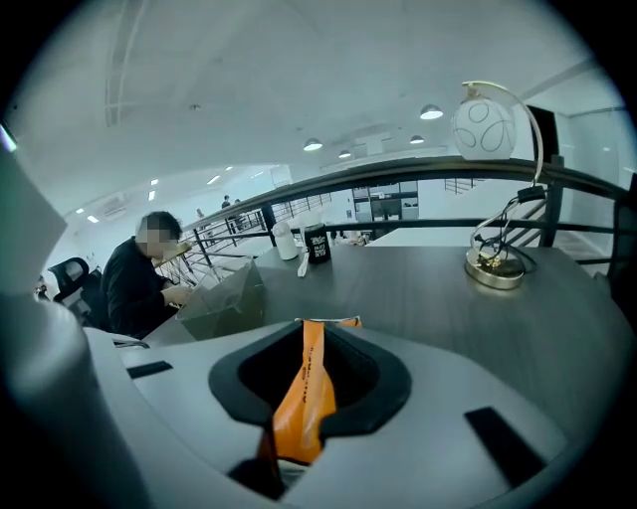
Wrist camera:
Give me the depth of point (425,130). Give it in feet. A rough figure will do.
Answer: The camera is 11 ft from point (425,130).
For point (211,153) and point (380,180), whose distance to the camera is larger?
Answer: Point (211,153), it's more distant.
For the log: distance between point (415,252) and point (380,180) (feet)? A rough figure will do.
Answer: ~1 ft
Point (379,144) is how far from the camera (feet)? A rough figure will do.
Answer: Roughly 15 ft from the viewpoint.
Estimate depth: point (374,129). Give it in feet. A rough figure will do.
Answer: It's roughly 13 ft from the lens.
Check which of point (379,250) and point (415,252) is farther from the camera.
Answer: The farther one is point (379,250).
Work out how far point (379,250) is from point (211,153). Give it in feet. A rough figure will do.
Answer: Roughly 13 ft.
